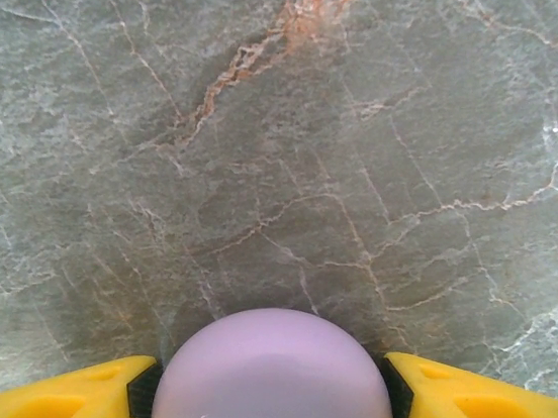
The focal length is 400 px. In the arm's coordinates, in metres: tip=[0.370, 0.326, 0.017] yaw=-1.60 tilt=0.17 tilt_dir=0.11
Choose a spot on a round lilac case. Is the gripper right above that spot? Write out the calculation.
Round lilac case: pixel (272, 382)
Spot straight below the gripper: (268, 370)
Gap right in the picture ≈ 0.002 m
Gap up in the picture ≈ 0.011 m, ignoring height (the point only appears below the landing spot because of the viewpoint)
Picture right, in the arm's axes = (cos(yaw), sin(yaw)) = (cos(-1.60), sin(-1.60)) = (-0.029, -1.000)
Picture up, in the arm's axes = (-sin(yaw), cos(yaw)) = (1.000, -0.029)
Move = gap right · picture right + gap up · picture up = 0.002 · (-0.029, -1.000) + 0.011 · (1.000, -0.029) = (0.011, -0.002) m
New position = tip + move = (0.370, 0.326) + (0.011, -0.002) = (0.381, 0.324) m
Distance to move = √(0.011² + (-0.002)²) = 0.011 m
Lined up (within 0.02 m)? 0.011 < 0.02, so yes
